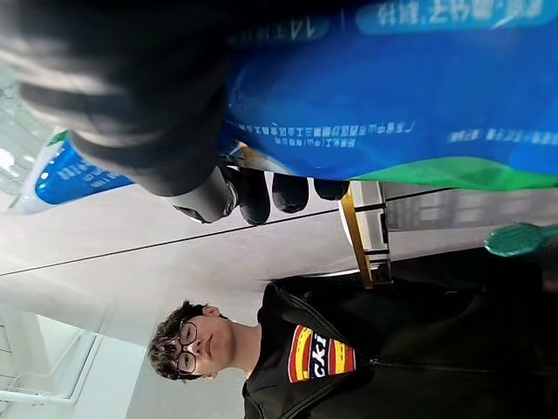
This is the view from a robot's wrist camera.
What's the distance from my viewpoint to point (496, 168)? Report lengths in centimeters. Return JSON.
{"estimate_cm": 7.0}
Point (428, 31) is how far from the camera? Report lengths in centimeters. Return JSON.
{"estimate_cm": 6.1}
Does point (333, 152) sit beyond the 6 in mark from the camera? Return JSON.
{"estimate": false}
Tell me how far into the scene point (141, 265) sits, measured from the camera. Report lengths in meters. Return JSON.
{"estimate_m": 0.752}
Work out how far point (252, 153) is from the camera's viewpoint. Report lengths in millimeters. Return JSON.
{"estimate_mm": 92}
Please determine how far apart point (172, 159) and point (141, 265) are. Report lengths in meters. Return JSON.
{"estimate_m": 0.765}
